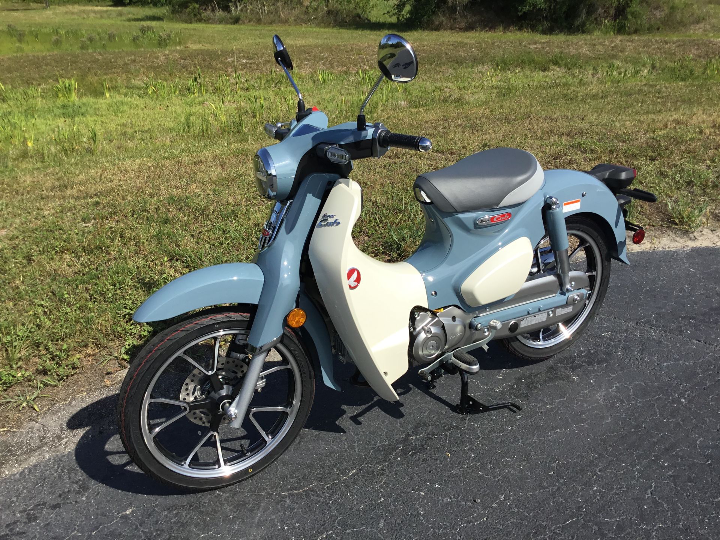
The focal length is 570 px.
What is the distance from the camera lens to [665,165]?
237 inches

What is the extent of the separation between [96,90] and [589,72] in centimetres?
1055

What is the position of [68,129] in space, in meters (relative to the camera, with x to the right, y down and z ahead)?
(-4.17, -2.01, 8.15)

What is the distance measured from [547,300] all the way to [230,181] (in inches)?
151

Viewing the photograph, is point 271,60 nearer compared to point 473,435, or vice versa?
point 473,435

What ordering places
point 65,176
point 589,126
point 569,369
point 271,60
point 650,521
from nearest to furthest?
point 650,521
point 569,369
point 65,176
point 589,126
point 271,60

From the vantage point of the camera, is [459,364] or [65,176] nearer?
[459,364]

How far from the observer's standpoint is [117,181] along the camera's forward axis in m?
5.97

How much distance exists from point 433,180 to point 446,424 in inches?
46.9

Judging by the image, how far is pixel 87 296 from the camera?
3.76 metres

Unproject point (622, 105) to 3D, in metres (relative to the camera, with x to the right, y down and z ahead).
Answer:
(4.16, -2.61, 9.02)

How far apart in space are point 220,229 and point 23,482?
260cm

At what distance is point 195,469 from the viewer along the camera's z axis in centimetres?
242

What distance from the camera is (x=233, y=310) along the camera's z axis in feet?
7.75

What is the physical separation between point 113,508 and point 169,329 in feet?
2.68

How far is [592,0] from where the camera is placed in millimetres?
24578

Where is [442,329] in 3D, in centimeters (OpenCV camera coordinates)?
(39, 28, 267)

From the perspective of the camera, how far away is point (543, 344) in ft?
10.7

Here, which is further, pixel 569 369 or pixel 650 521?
pixel 569 369

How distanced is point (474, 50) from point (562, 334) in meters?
14.6

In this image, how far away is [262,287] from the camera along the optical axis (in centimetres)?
231

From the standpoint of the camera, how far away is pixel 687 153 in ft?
20.8

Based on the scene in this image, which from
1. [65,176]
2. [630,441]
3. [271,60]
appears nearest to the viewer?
[630,441]
